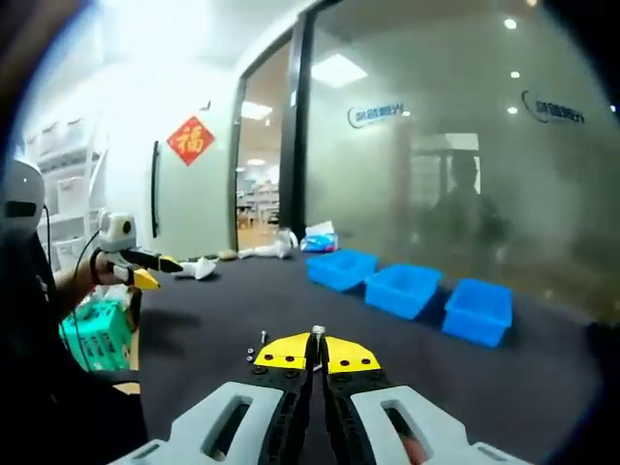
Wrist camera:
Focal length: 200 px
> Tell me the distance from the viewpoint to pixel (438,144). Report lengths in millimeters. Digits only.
482
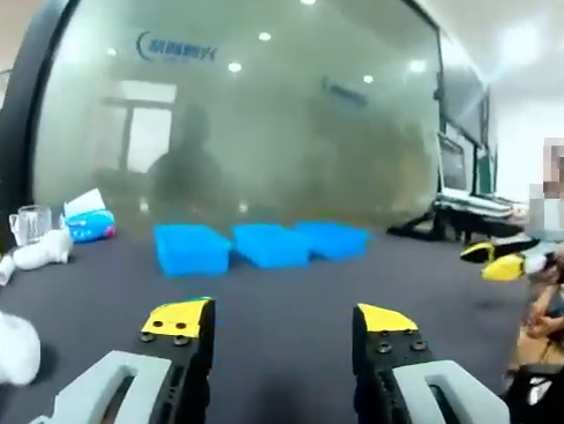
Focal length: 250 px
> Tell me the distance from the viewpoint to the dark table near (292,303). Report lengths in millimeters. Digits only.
360
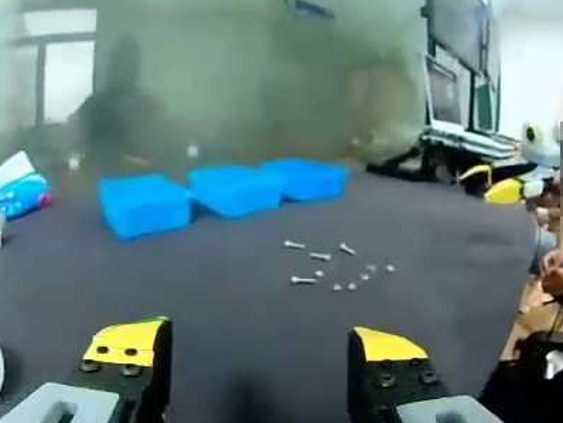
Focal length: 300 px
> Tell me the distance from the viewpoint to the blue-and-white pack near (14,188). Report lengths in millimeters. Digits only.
399
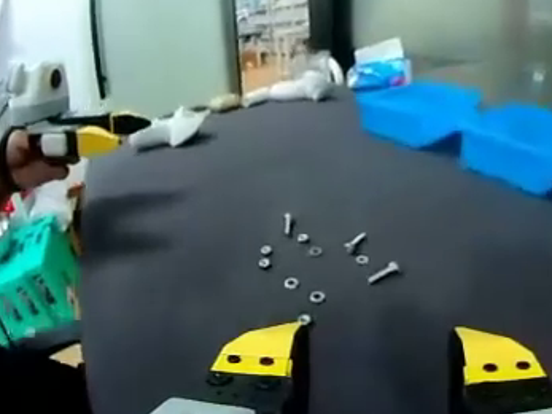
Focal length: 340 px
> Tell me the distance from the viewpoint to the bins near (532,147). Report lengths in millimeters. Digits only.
247
